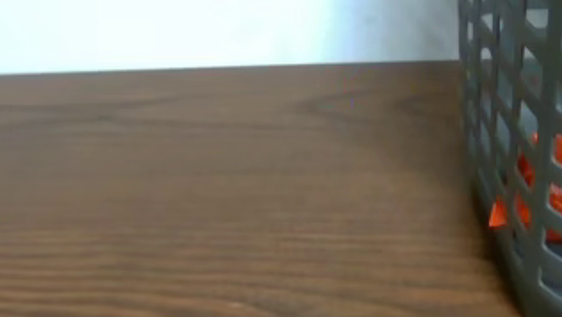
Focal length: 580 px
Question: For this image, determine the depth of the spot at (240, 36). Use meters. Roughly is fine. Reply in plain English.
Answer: From the lens, the spot at (240, 36) is about 0.60 meters away.

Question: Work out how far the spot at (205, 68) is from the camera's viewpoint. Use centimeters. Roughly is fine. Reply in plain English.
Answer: From the viewpoint of this photo, the spot at (205, 68) is 62 centimeters away.

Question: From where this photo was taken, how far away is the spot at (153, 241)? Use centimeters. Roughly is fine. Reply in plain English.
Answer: The z-distance from the camera to the spot at (153, 241) is 38 centimeters.

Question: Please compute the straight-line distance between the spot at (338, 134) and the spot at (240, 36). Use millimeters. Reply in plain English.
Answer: Between the spot at (338, 134) and the spot at (240, 36), the distance is 184 millimeters.

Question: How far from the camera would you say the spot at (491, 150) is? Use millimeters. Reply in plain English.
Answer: The spot at (491, 150) has a depth from the camera of 301 millimeters.

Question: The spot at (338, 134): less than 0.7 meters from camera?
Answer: yep

